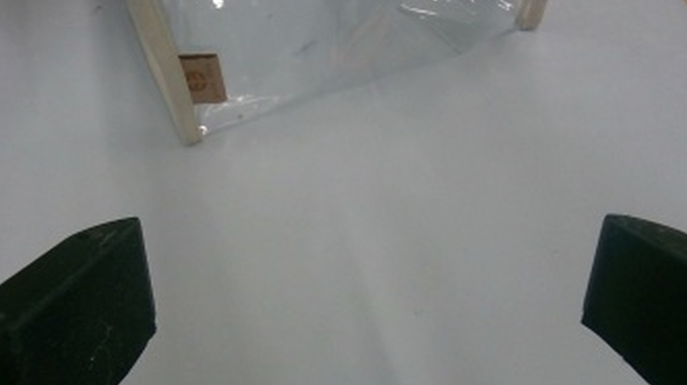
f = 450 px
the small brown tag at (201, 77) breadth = 1.7 cm.
